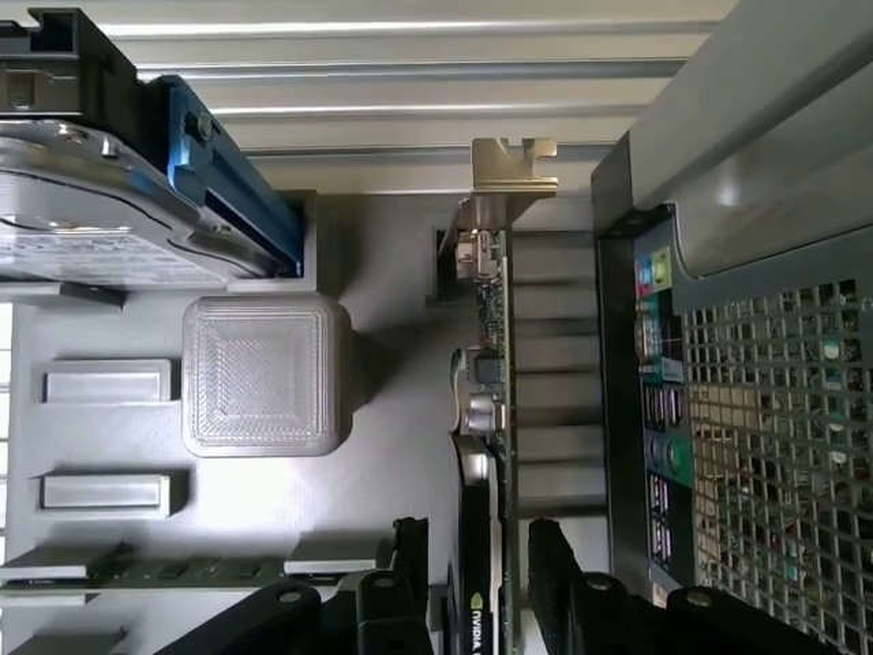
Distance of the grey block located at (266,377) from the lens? 9.4 cm.
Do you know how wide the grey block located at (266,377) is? 2.9 cm.
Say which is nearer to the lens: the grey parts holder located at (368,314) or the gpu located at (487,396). The gpu.
